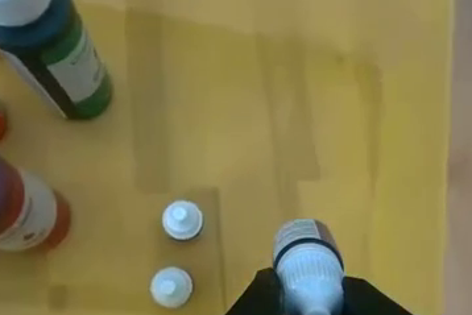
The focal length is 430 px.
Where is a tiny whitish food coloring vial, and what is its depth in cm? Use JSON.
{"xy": [306, 255], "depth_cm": 10.5}
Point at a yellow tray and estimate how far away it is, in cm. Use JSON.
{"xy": [274, 120], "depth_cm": 24.3}
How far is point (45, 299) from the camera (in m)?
0.210
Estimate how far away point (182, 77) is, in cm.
23.9
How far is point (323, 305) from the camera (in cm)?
9.3
